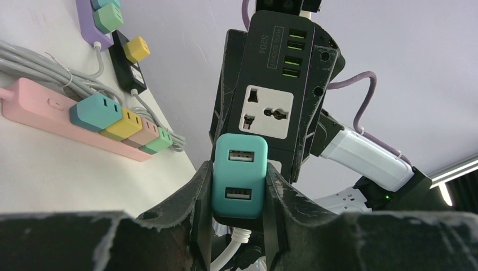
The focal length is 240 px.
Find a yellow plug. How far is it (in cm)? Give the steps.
Position in the image: (128, 125)
Opposite edges: (112, 139), (136, 114)
Size in pixels = sqrt((136 - 112)^2 + (139 - 114)^2) = 35 px
Physical size ≈ 5.0 cm
Depth = focal length * physical size / size in pixels = 240 * 5.0 / 35 = 34.3 cm
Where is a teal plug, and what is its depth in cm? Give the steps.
Position in the image: (95, 113)
Opposite edges: (87, 97), (103, 128)
Size in pixels = sqrt((103 - 87)^2 + (128 - 97)^2) = 35 px
Physical size ≈ 4.5 cm
Depth = focal length * physical size / size in pixels = 240 * 4.5 / 35 = 30.9 cm
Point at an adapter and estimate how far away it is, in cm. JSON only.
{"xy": [130, 78], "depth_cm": 49.6}
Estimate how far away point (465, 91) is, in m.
0.68
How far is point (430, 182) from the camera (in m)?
0.40
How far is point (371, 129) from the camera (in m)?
0.71
